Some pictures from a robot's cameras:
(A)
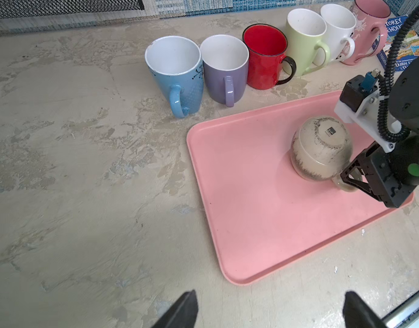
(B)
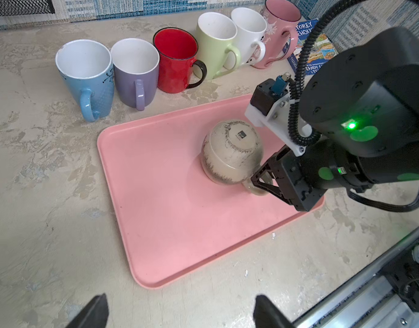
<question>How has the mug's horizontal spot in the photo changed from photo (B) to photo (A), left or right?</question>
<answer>right</answer>
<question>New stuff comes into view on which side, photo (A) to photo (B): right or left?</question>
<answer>right</answer>
